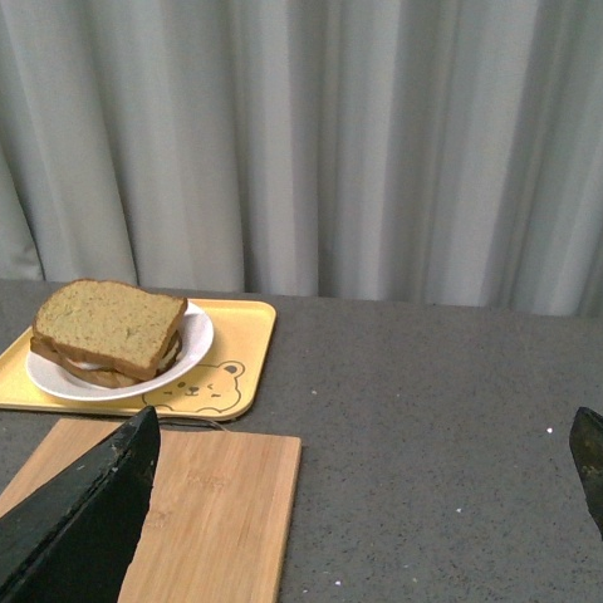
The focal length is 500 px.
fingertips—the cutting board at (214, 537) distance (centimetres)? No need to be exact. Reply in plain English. Roughly 32 centimetres.
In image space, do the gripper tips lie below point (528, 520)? No.
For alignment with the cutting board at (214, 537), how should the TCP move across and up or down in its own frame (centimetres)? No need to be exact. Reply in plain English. It's 8 centimetres to the left and 26 centimetres down.
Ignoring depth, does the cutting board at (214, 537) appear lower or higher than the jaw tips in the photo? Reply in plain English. The cutting board at (214, 537) is lower in the photo.
